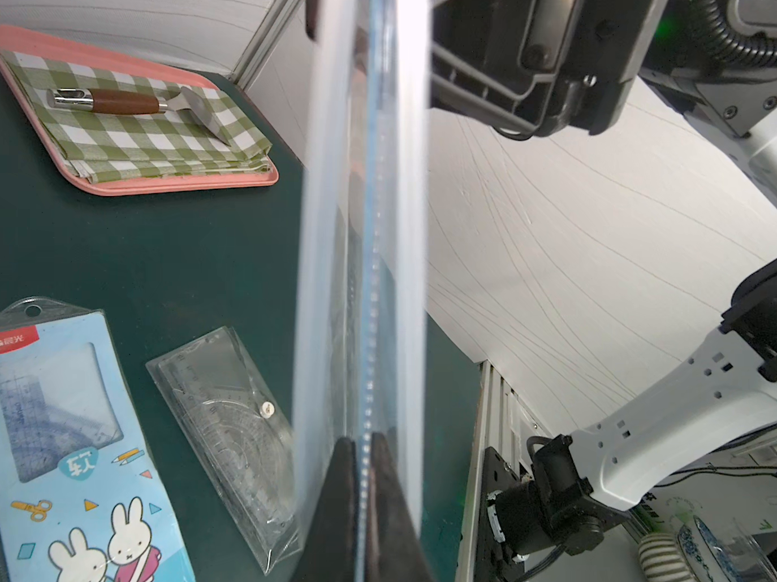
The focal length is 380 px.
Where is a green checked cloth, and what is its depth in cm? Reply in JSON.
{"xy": [111, 147], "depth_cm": 40.4}
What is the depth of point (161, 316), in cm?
34.0
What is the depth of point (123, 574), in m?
0.219
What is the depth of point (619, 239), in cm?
61.5
